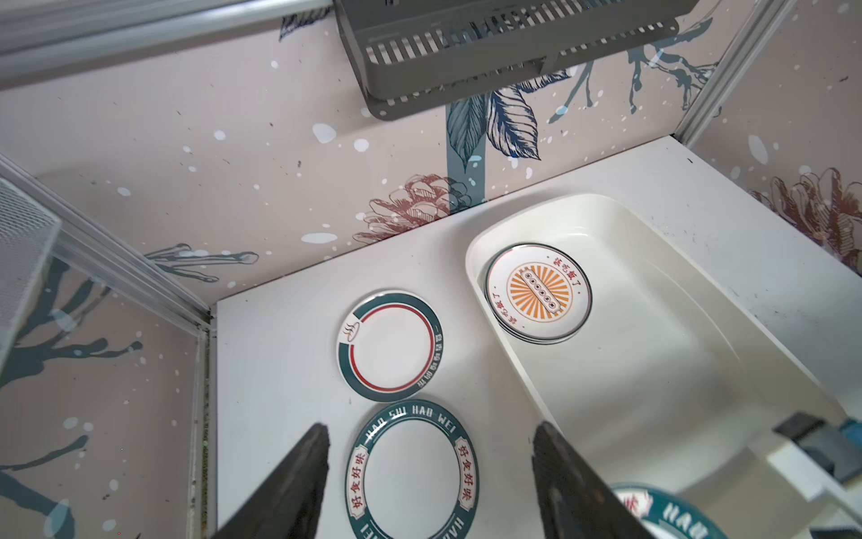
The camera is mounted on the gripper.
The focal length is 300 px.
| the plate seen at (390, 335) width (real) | 7.0 inches |
